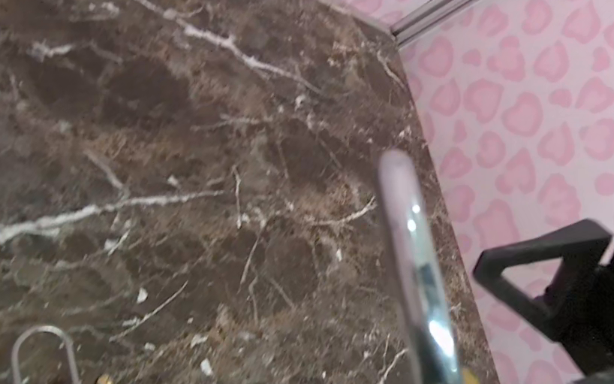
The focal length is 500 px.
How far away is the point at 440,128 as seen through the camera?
885mm

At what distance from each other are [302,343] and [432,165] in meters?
0.416

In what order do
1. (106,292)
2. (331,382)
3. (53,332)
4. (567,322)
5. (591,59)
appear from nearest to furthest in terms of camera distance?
(567,322), (53,332), (106,292), (331,382), (591,59)

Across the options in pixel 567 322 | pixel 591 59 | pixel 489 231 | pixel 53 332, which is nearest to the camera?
pixel 567 322

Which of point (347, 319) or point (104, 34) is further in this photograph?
point (347, 319)

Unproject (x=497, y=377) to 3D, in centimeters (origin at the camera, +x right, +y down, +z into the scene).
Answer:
(28.4, 26.1, 73.0)

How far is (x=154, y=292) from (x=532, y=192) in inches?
23.50

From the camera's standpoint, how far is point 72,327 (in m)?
0.368

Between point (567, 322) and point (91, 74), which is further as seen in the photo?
point (91, 74)

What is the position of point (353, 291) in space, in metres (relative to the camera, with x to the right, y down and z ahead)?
(0.055, 0.100, 0.562)

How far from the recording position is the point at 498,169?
0.813 meters

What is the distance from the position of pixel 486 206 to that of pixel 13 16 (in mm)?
667

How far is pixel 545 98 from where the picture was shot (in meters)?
0.756

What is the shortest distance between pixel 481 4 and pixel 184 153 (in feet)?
1.979

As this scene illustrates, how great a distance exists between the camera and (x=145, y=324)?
0.398 m

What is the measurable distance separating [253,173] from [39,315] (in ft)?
0.677

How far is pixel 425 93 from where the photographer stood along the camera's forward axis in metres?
0.905

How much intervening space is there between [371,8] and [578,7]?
0.346 meters

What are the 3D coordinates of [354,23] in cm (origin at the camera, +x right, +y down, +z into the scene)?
(7.4, -24.1, 77.0)

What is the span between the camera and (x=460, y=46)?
33.71 inches

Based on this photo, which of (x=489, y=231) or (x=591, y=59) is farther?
(x=489, y=231)

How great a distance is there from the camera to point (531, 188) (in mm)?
776

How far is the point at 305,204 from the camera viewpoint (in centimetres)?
55.3
